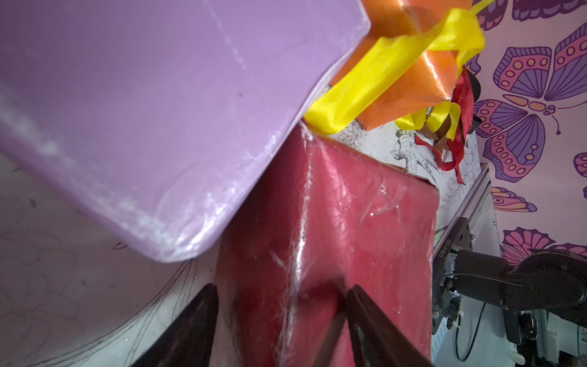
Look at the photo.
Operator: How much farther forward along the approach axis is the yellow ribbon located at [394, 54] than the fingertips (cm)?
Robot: 5.0 cm
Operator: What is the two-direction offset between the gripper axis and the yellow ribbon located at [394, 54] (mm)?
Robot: 53 mm to the right, 94 mm up
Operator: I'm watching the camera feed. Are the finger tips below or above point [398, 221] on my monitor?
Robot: Below
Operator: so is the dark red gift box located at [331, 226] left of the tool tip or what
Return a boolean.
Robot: False
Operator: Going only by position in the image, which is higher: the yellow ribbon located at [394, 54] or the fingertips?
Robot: The yellow ribbon located at [394, 54]
